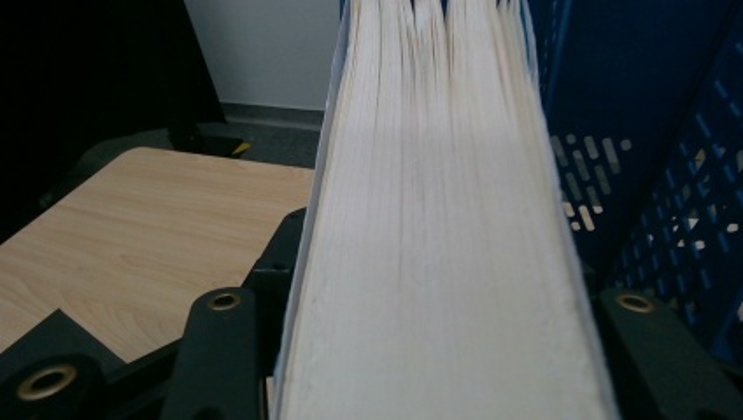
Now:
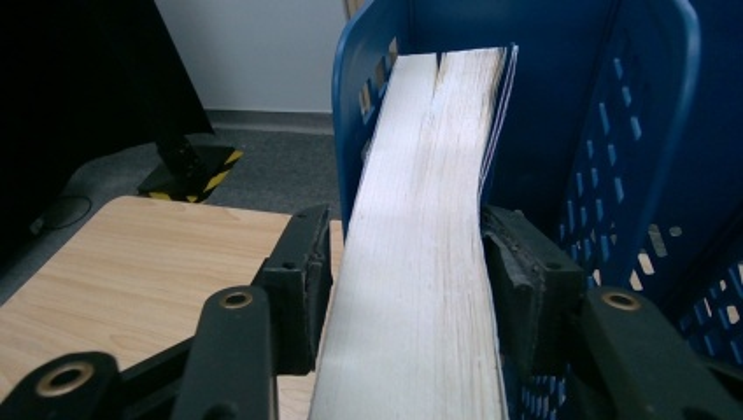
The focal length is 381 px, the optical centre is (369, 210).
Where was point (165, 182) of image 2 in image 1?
hidden
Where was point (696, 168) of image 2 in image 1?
[639, 78]
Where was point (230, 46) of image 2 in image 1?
[247, 41]
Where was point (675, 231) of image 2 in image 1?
[626, 145]
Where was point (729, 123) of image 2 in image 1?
[662, 32]
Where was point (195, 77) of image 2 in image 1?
[210, 70]
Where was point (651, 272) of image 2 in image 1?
[609, 192]
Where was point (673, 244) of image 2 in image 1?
[626, 158]
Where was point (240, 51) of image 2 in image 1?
[256, 47]
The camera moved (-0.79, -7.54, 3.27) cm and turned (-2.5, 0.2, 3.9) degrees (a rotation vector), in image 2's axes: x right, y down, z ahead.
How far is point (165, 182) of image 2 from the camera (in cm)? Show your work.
Match in image 1: hidden, so can't triangulate
Estimated depth ≈ 150.6 cm
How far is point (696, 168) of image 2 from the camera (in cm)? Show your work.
Match in image 1: (639, 78)
Lens distortion: small
Without the rotation = (639, 78) rotated by (2.5, -0.2, -3.9) degrees = (631, 41)
Parallax in y = 41 − 168 = -127 px
Pixels from centre = 41 − 210 = -169 px
Depth = (focal length × move down − pixels from centre × move ahead) / parallax = (381 × (-7.54) − (-169) × 3.27) / (-127) = (-2872.74 − (-552.63)) / (-127) = -2320.11 / (-127) = 18.3 cm
